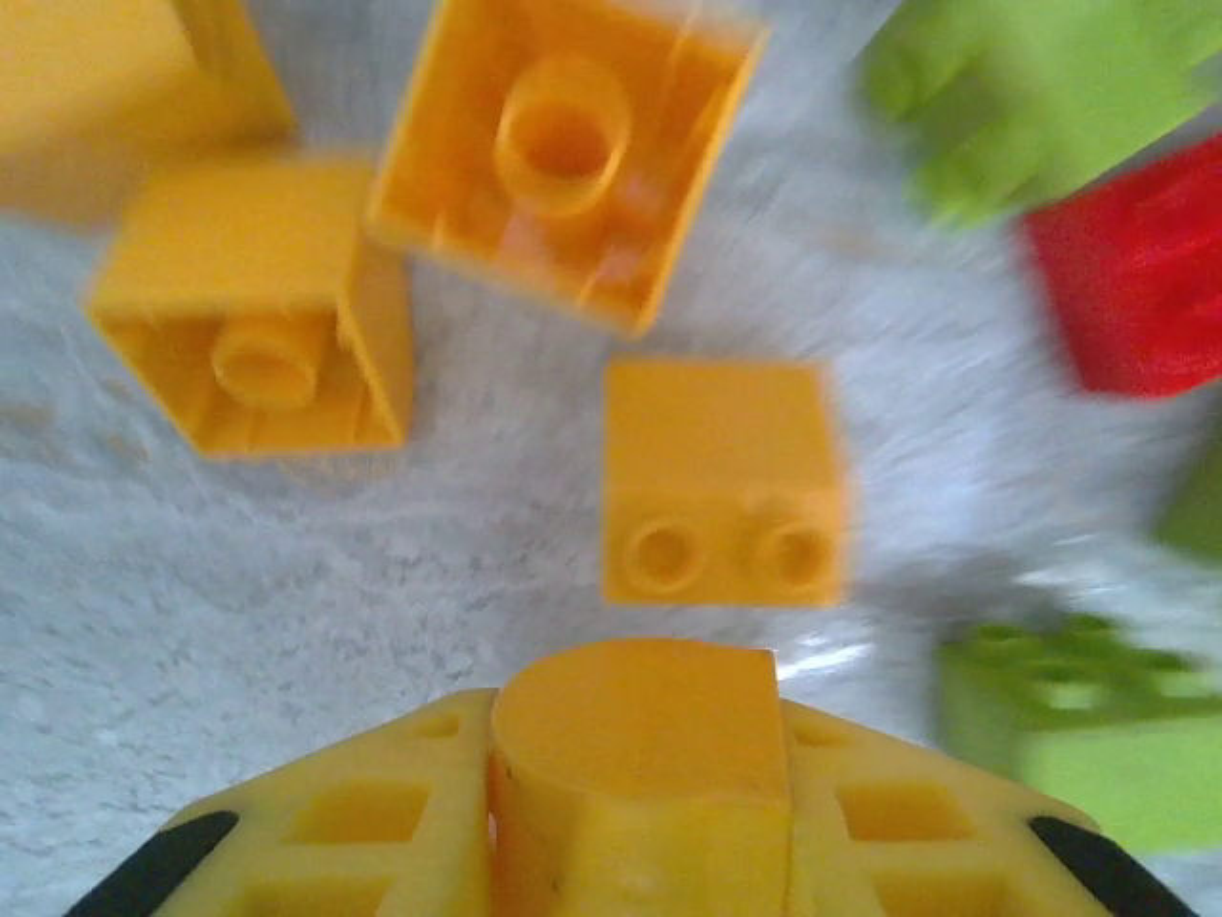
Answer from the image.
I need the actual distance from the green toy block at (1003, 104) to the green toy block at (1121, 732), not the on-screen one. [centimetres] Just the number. 8.2
